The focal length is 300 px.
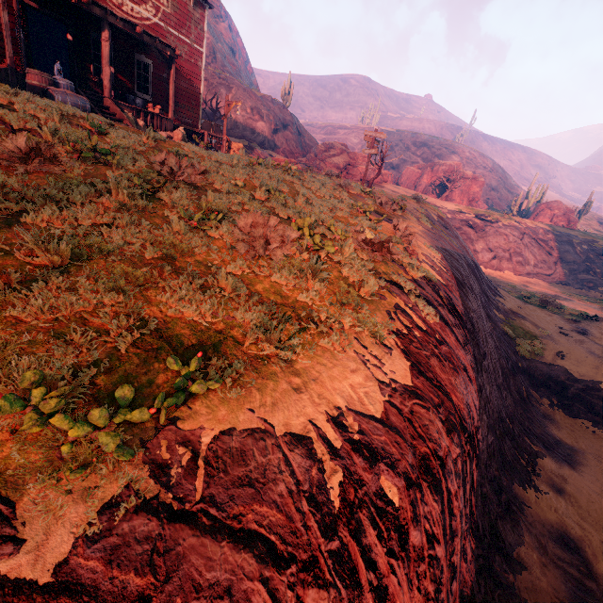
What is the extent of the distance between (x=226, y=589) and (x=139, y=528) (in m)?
0.76

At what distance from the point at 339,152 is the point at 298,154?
6.70 metres

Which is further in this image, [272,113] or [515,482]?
[272,113]

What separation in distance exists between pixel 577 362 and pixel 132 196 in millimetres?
18502

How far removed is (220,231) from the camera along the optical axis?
586 cm

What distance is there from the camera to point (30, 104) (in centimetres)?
684

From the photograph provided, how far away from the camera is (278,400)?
3361 mm

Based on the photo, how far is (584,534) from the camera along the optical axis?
780cm

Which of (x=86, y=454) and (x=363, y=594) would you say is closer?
(x=86, y=454)

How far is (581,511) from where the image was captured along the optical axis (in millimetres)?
8445

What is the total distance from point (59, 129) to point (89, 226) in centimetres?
413

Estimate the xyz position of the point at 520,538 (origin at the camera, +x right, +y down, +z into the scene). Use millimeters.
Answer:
(5165, 5588, 7109)

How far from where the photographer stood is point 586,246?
32.9 metres

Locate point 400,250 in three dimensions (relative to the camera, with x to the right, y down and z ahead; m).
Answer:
(2.91, -1.50, 8.82)

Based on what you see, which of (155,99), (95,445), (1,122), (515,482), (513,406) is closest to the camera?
(95,445)

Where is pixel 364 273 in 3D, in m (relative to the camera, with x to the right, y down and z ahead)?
(1.31, -0.58, 6.29)

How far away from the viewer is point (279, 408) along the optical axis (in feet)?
10.8

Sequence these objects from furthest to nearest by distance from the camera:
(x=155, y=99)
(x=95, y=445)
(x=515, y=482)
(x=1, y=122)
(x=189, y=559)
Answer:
(x=155, y=99)
(x=515, y=482)
(x=1, y=122)
(x=95, y=445)
(x=189, y=559)

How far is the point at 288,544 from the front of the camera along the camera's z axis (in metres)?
2.50

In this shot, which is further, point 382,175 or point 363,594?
point 382,175

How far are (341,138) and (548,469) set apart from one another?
69.0m

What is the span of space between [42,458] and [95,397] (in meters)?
0.58

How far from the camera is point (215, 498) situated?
8.00 ft
